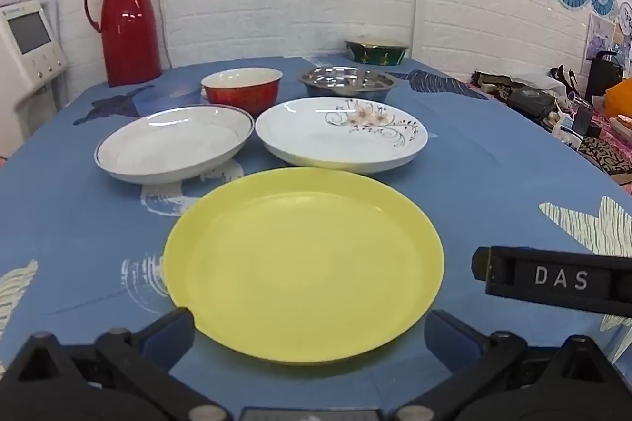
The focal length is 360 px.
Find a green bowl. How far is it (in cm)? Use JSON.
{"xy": [376, 50], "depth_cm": 74.4}
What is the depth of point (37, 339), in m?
0.07
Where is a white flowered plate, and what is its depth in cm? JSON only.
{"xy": [340, 132], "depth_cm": 40.5}
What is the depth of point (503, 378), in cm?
7.4
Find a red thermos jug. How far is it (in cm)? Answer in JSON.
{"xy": [124, 24], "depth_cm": 60.7}
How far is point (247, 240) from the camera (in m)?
0.26
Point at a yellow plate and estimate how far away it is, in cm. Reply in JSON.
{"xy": [302, 263], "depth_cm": 23.8}
